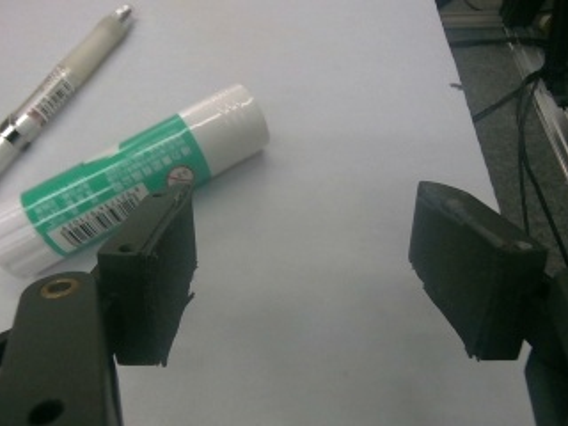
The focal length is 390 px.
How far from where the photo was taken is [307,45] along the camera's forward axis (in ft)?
0.627

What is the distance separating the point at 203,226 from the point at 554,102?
1.269 meters

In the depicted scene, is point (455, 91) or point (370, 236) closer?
point (370, 236)

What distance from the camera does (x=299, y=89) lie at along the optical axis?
17.6cm

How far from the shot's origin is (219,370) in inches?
4.61

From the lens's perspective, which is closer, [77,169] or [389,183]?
[77,169]

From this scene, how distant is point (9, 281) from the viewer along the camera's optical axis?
5.21 inches

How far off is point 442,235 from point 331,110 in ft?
0.317

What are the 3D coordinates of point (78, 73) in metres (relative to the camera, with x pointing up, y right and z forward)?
(0.066, -0.097, 0.180)

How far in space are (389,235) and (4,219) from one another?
12.7 centimetres

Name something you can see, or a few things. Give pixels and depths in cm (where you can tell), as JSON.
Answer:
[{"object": "green-and-white glue stick", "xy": [121, 178], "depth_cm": 12.6}, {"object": "clear pen", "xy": [9, 135]}]

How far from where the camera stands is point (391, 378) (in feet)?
0.377

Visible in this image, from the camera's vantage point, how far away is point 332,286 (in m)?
0.130

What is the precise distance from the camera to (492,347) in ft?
0.251

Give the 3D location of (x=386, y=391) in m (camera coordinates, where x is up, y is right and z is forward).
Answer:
(-0.052, 0.030, 0.113)

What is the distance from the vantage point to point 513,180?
102.9 cm

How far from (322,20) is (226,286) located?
148 mm

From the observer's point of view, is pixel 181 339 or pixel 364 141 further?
pixel 364 141
